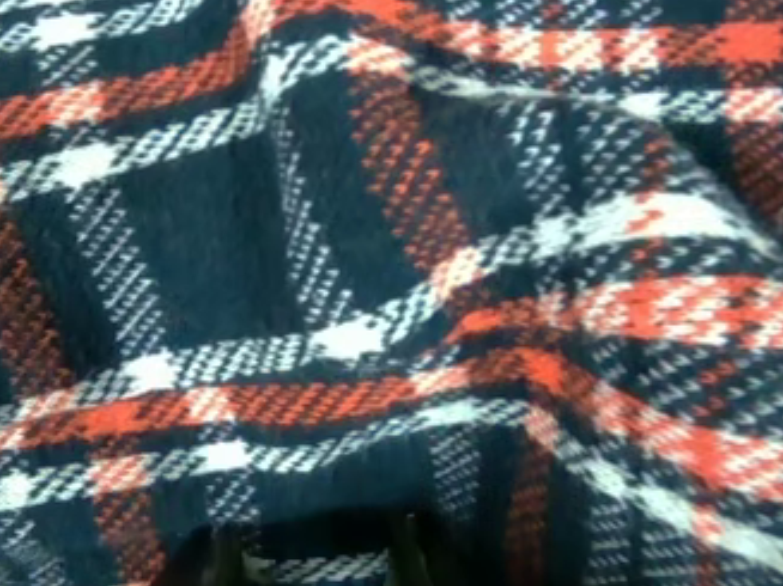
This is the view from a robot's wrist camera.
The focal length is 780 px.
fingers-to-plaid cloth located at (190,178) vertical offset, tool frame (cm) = up: 4.2
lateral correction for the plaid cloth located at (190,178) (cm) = left: 1.7
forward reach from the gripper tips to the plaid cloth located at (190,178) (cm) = 1.4
